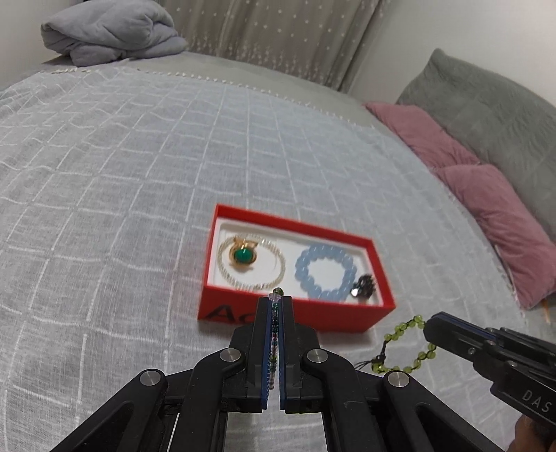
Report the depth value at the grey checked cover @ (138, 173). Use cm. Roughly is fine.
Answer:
29
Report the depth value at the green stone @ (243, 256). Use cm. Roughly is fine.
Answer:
21
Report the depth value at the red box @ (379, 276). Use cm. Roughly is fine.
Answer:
24
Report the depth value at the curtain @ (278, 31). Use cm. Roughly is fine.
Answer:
143
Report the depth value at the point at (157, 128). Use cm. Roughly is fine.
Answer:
38
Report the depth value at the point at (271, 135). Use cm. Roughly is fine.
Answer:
50
